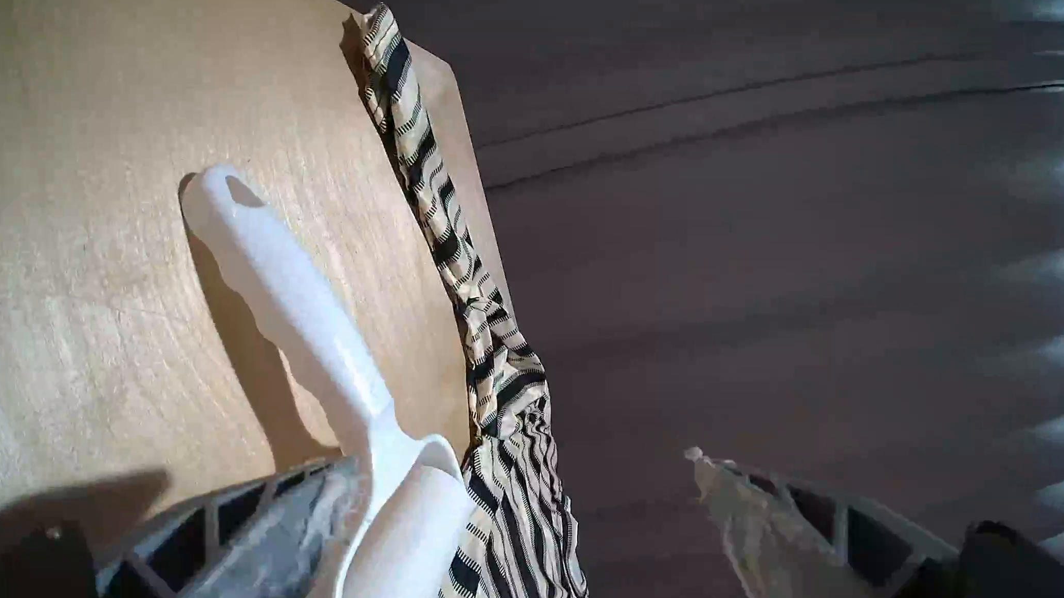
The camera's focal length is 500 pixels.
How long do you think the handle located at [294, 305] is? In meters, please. 0.101 meters, roughly.
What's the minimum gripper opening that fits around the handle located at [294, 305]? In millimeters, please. Around 27 millimeters, I'd say.
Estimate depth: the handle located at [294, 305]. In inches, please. Its depth is about 6.2 inches.
